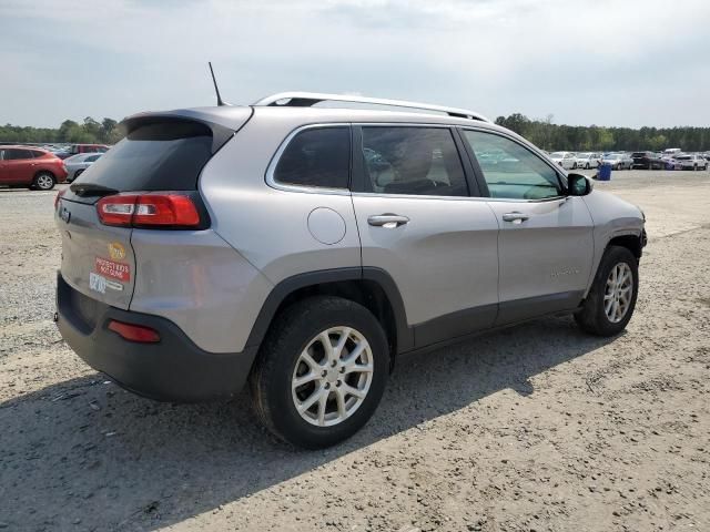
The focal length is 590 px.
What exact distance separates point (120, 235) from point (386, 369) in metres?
1.55

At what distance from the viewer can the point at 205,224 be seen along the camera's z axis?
2.60m

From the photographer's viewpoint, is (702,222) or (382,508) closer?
(382,508)

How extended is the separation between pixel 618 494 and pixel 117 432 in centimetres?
259

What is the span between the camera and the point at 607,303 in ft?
15.7

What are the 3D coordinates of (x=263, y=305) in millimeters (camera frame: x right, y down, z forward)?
(-430, 185, 2756)

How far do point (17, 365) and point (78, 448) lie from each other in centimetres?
144

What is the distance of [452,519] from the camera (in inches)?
101

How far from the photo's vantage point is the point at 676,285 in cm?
683

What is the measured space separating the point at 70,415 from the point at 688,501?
328 cm

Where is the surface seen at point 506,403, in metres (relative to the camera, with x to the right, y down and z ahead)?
(0.95, 0.86, 3.67)

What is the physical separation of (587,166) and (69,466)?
170ft

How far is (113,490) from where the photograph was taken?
107 inches

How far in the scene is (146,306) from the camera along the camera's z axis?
2592 mm

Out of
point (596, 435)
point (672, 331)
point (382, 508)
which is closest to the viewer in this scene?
point (382, 508)

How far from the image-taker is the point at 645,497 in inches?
106

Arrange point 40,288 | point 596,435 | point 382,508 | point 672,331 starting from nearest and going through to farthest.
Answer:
1. point 382,508
2. point 596,435
3. point 672,331
4. point 40,288

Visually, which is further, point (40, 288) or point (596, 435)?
point (40, 288)

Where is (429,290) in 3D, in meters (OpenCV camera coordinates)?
(0.44, 0.15, 3.44)

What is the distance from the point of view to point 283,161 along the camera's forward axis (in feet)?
9.68

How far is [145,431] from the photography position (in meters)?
3.27

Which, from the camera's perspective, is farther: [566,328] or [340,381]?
[566,328]

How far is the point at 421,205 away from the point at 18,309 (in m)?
4.13
